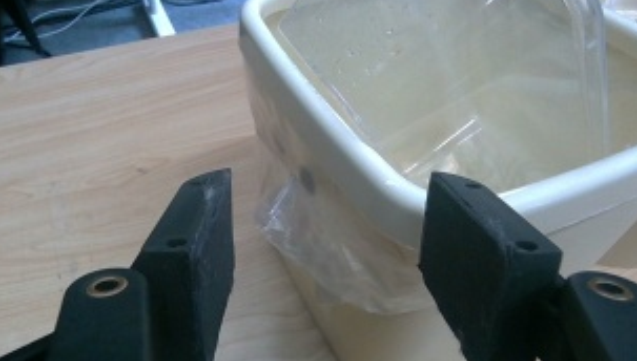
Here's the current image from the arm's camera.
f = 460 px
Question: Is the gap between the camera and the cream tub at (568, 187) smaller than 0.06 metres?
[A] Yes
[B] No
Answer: B

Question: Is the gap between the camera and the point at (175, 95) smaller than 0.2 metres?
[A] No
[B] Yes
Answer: A

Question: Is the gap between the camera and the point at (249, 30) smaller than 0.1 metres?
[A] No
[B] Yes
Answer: A

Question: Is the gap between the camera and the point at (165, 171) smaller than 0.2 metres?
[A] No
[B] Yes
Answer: A

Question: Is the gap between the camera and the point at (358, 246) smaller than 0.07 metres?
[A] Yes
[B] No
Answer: B

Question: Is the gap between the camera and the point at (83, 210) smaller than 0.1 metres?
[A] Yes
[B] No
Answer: B

